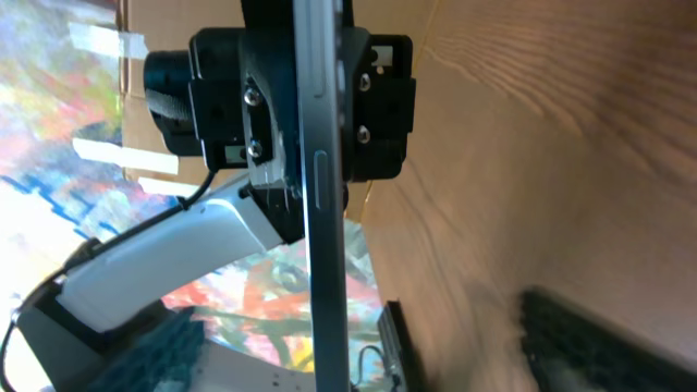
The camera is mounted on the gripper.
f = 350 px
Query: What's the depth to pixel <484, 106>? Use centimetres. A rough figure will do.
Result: 48 centimetres.
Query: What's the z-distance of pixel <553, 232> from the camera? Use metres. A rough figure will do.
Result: 0.33 metres.
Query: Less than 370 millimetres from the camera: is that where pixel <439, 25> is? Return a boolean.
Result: False
